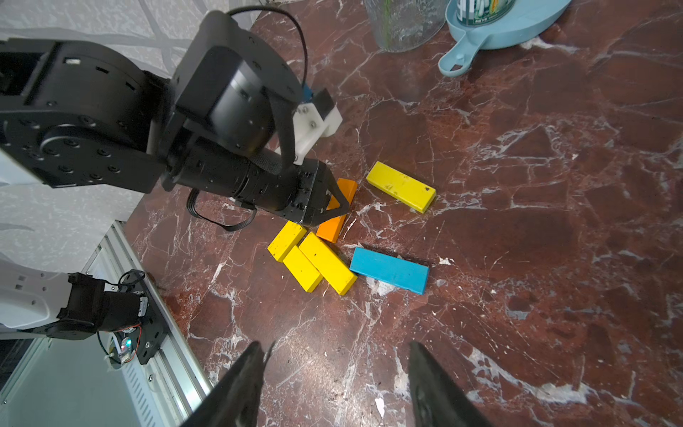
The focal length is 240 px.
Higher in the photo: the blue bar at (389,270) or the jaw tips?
The blue bar at (389,270) is higher in the photo.
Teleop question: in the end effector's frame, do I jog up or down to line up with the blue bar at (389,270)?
It's down.
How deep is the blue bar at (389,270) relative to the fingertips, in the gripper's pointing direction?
Still 0.163 m.
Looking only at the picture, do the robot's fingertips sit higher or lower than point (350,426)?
In the picture, the robot's fingertips appear higher than point (350,426).
